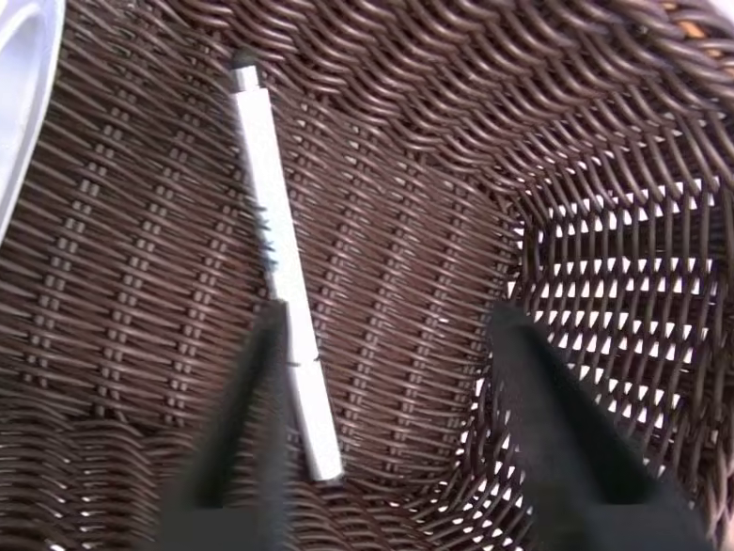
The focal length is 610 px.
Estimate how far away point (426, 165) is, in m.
0.240
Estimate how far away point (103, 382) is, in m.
0.191
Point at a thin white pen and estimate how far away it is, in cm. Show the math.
Location: (286, 274)
Edges: (243, 67), (326, 481)
Apparent span = √((326 − 243)² + (481 − 67)²) = 422 px
Real span ≈ 14.2 cm
Distance from the camera = focal length × real span ÷ apparent span = 610 × 14.2 ÷ 422 = 20.5 cm
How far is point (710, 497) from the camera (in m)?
0.181
